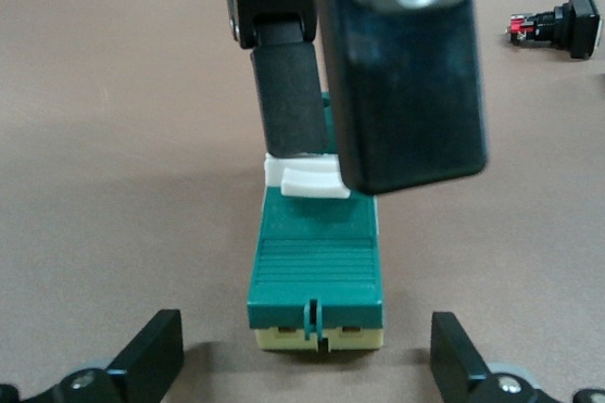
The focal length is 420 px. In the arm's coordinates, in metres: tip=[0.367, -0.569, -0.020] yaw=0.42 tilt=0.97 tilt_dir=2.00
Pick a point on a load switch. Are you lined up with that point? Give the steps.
Load switch: pixel (316, 259)
Going straight down, the gripper lands at: (306, 335)
Gap right in the picture ≈ 0.006 m
Gap up in the picture ≈ 0.006 m
Picture right, in the arm's axes = (cos(yaw), sin(yaw)) = (cos(0.42), sin(0.42)) = (0.913, 0.408)
Picture up, in the arm's axes = (-sin(yaw), cos(yaw)) = (-0.408, 0.913)
Move = gap right * picture right + gap up * picture up = 0.006 * (0.913, 0.408) + 0.006 * (-0.408, 0.913) = (0.003, 0.008) m
Goal = tip + move = (0.367, -0.569) + (0.003, 0.008) = (0.370, -0.561) m
Distance to move = sqrt(0.003^2 + 0.008^2) = 0.009 m
Lined up (within 0.02 m)? 0.009 < 0.02, so yes
